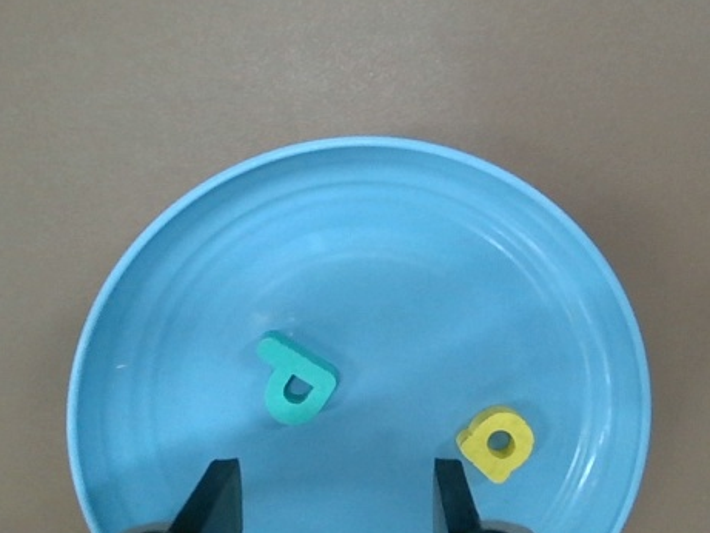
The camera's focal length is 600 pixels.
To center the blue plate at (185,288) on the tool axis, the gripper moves 5 cm left and 5 cm up.
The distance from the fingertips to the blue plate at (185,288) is 9 cm.
